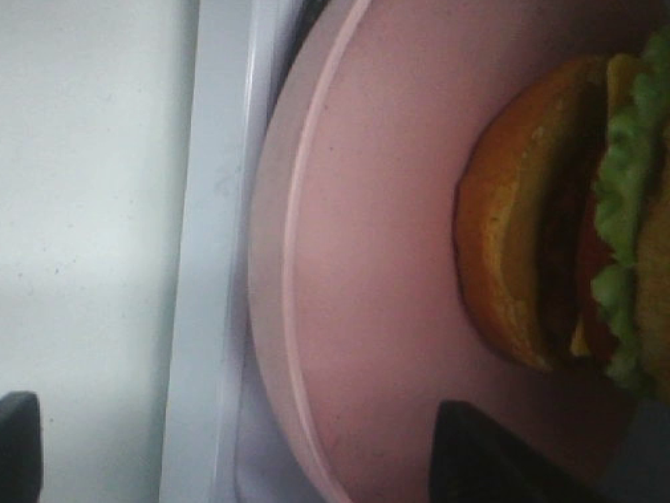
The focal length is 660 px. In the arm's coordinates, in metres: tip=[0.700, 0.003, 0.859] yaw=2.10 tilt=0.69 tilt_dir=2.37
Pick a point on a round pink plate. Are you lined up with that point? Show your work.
Round pink plate: at (378, 283)
Going straight down, the gripper lands at: (35, 327)
Gap right in the picture ≈ 0.078 m
Gap up in the picture ≈ 0.014 m
Picture right, in the arm's axes = (cos(yaw), sin(yaw)) = (cos(2.10), sin(2.10)) = (-0.505, 0.863)
Picture up, in the arm's axes = (-sin(yaw), cos(yaw)) = (-0.863, -0.505)
Move = gap right × picture right + gap up × picture up = 0.078 × (-0.505, 0.863) + 0.014 × (-0.863, -0.505) = (-0.051, 0.060) m
Goal = tip + move = (0.700, 0.003) + (-0.051, 0.060) = (0.649, 0.063) m
Distance to move = √((-0.051)² + 0.060²) = 0.079 m
Lined up (within 0.02 m)? 0.079 ≥ 0.02, so no
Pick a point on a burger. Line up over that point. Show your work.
Burger: at (564, 231)
Going straight down, the gripper lands at: (35, 327)
Gap right in the picture ≈ 0.117 m
Gap up in the picture ≈ 0.029 m
Picture right, in the arm's axes = (cos(yaw), sin(yaw)) = (cos(2.10), sin(2.10)) = (-0.505, 0.863)
Picture up, in the arm's axes = (-sin(yaw), cos(yaw)) = (-0.863, -0.505)
Move = gap right × picture right + gap up × picture up = 0.117 × (-0.505, 0.863) + 0.029 × (-0.863, -0.505) = (-0.084, 0.086) m
Goal = tip + move = (0.700, 0.003) + (-0.084, 0.086) = (0.616, 0.089) m
Distance to move = √((-0.084)² + 0.086²) = 0.120 m
Lined up already (within 0.02 m)? 0.120 ≥ 0.02, so no
